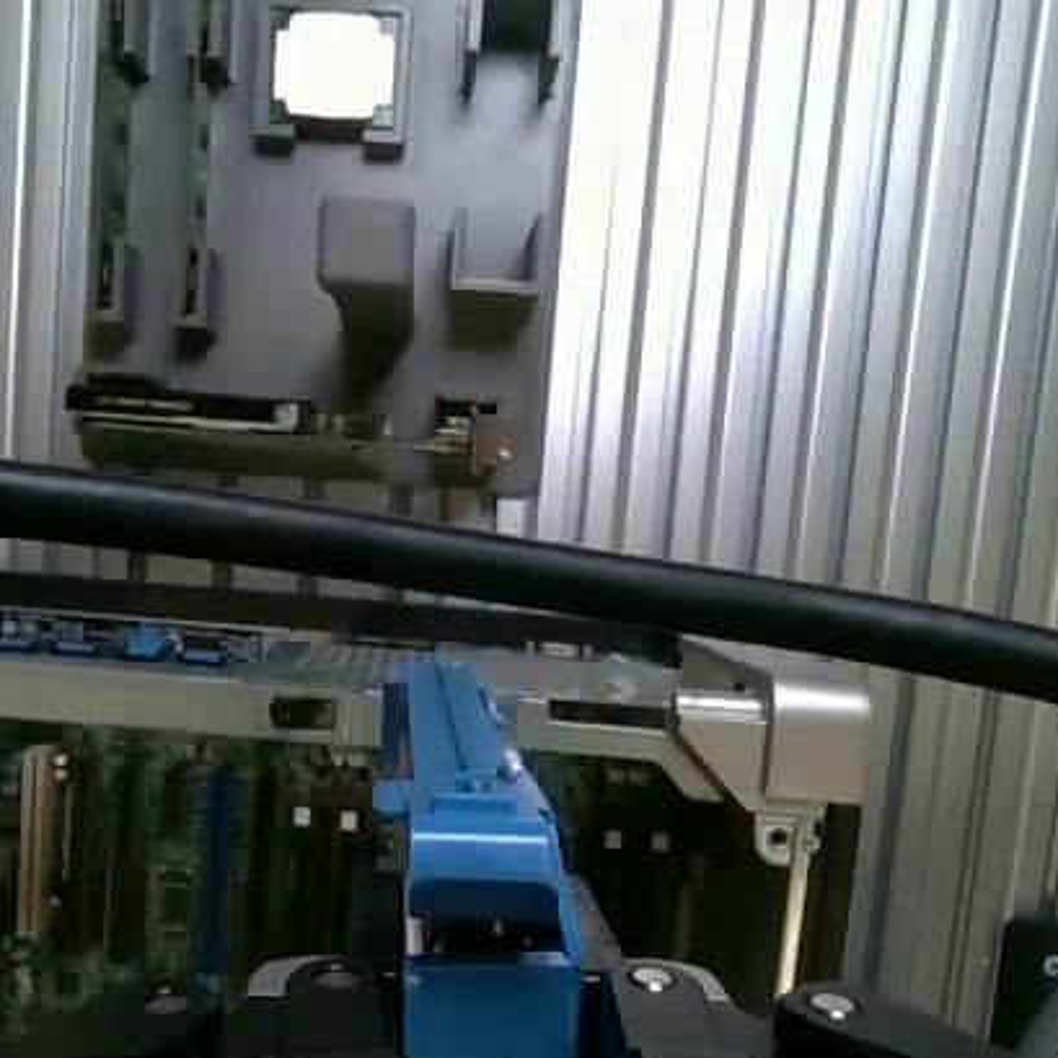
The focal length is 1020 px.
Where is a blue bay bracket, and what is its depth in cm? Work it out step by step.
Pixel: (487, 1002)
Endpoints: (408, 927), (573, 907)
Size in pixels = sqrt((573 - 408)^2 + (927 - 907)^2) = 166 px
Actual size: about 1.9 cm
Depth = focal length * actual size / size in pixels = 1020 * 1.9 / 166 = 11.7 cm
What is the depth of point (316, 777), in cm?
46.0
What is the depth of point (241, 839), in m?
0.46
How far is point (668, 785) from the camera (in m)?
0.46
